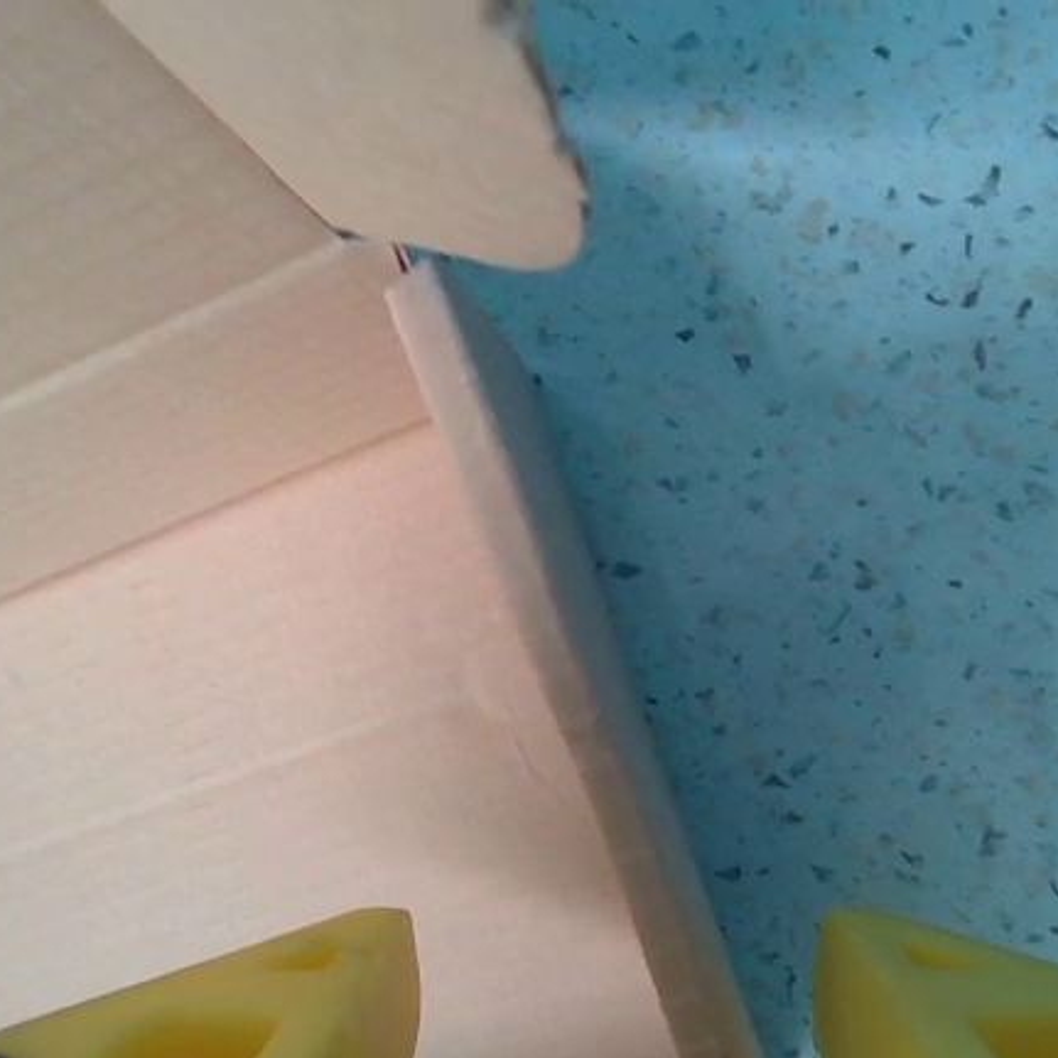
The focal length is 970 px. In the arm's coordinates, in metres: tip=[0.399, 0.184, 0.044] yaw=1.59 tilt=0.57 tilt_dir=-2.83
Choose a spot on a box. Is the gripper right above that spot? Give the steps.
Box: pixel (212, 639)
Spot straight below the gripper: (658, 885)
Gap right in the image: about -0.063 m
Gap up in the image: about 0.033 m
Image right, in the arm's axes = (cos(yaw), sin(yaw)) = (cos(1.59), sin(1.59)) = (-0.019, 1.000)
Image up, in the arm's axes = (-sin(yaw), cos(yaw)) = (-1.000, -0.019)
Move = gap right * image right + gap up * image up = -0.063 * (-0.019, 1.000) + 0.033 * (-1.000, -0.019) = (-0.032, -0.064) m
Goal = tip + move = (0.399, 0.184) + (-0.032, -0.064) = (0.367, 0.120) m
Length of the move = sqrt((-0.032)^2 + (-0.064)^2) = 0.072 m
Lined up (within 0.02 m)? 0.072 >= 0.02, so no
